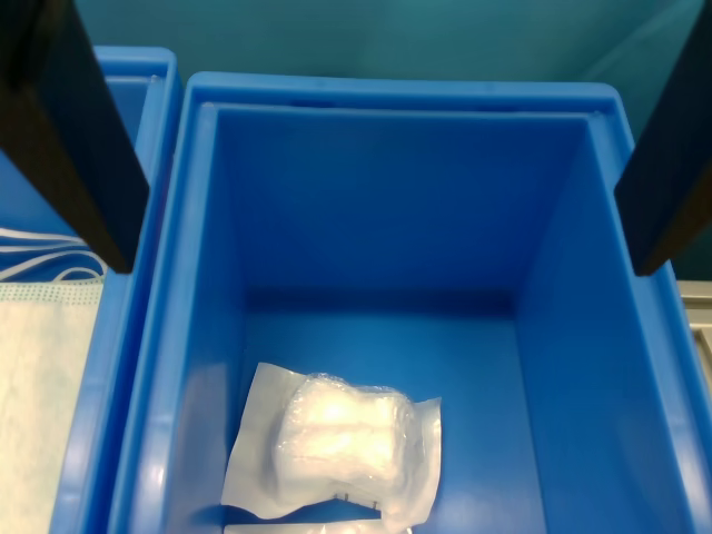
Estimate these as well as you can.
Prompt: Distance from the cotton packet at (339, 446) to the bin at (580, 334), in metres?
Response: 0.100

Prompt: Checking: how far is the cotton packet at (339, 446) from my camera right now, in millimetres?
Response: 266

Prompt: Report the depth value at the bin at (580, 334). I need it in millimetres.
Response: 253

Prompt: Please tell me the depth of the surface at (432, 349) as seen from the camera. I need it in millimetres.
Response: 332

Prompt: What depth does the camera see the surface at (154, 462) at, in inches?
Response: 6.7

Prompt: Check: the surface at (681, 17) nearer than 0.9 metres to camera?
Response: Yes.

